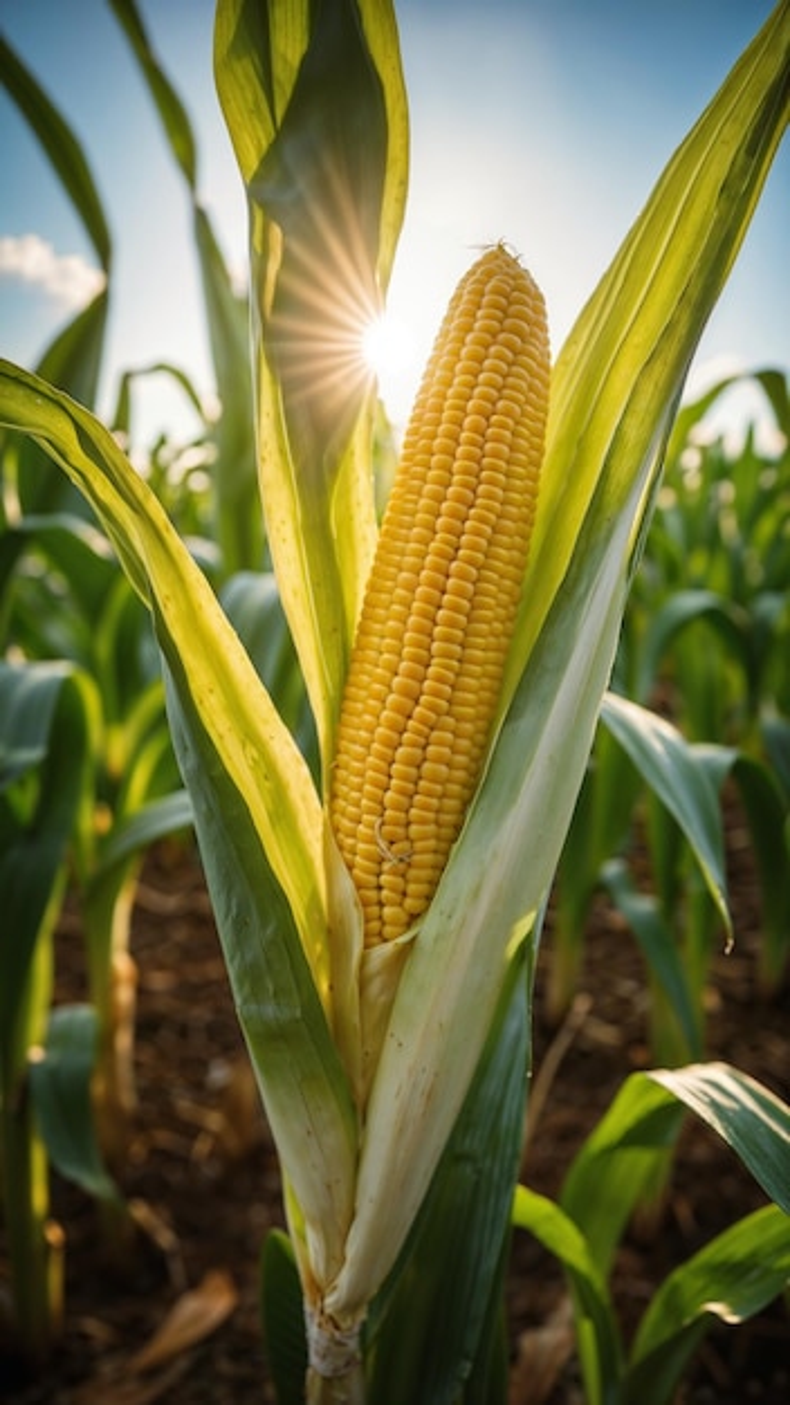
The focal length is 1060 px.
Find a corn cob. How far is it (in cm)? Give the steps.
Pixel: (445, 598)
Opposite edges: (371, 941), (506, 254)
Span in the image = √((506 - 371)² + (941 - 254)²) = 700 px
True span ≈ 18.0 cm
Distance from the camera = focal length · true span / span in the image = 1060 · 18.0 / 700 = 27.3 cm
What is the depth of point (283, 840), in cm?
27.9
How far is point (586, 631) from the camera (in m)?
0.255
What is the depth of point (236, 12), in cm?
25.9
